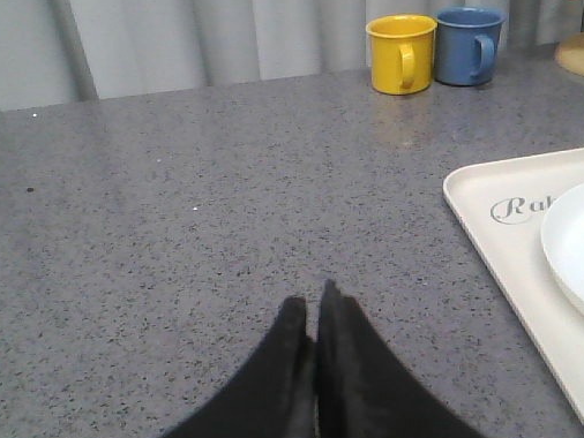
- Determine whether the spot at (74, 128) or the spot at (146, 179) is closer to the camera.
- the spot at (146, 179)
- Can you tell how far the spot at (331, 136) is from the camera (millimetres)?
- 555 mm
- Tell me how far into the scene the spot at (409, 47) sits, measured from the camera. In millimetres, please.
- 581 mm
